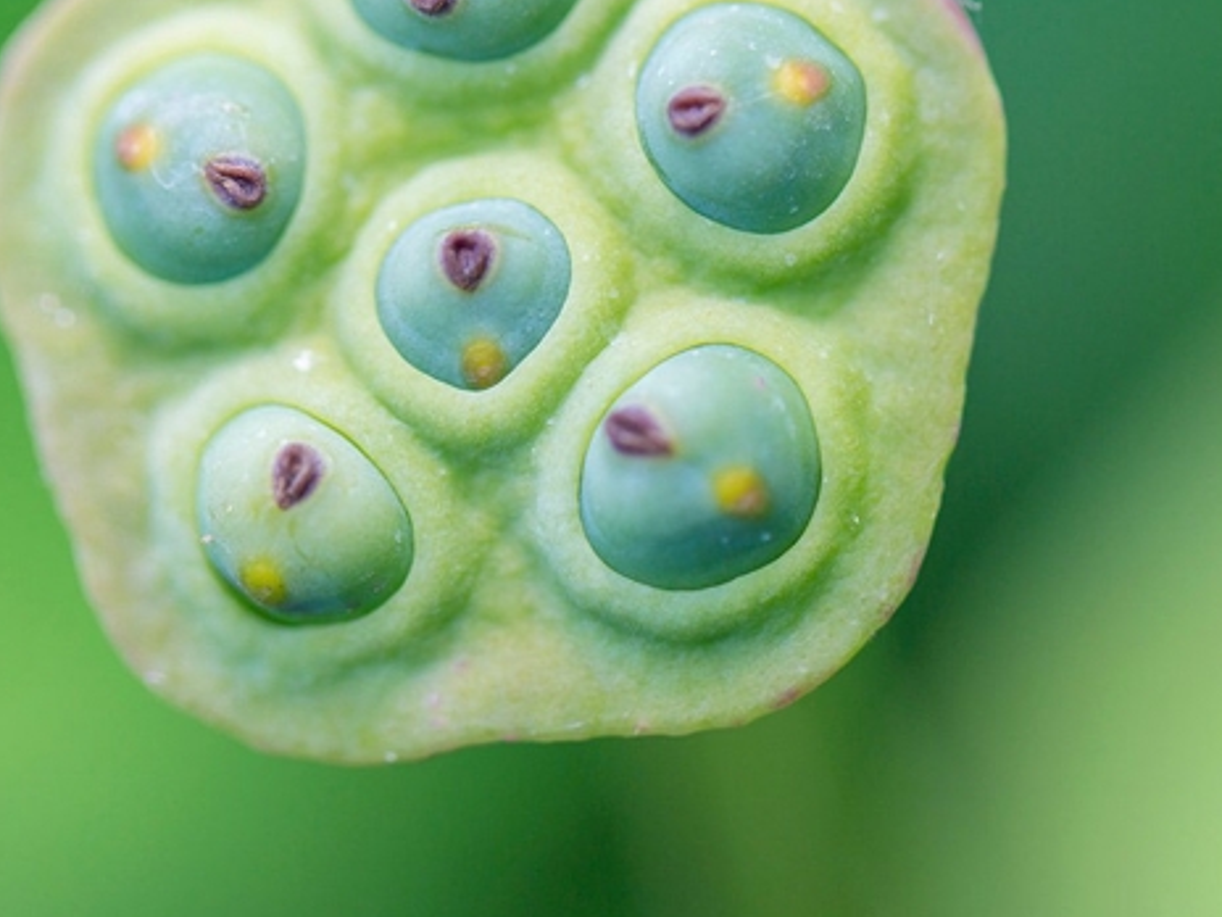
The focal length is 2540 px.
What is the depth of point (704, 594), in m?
0.106
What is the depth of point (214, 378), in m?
0.112
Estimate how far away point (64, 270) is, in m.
0.113
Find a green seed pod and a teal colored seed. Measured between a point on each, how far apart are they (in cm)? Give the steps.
Green seed pod: at (512, 251), depth ≈ 10.6 cm
Teal colored seed: at (701, 470), depth ≈ 10.2 cm
Offset in the image plane ≈ 1.2 cm
Depth offset = 10.6 − 10.2 = 0.4 cm
Straight-line distance = √(offset in the image plane² + depth offset²) = √(1.2² + 0.4²) = 1.3 cm
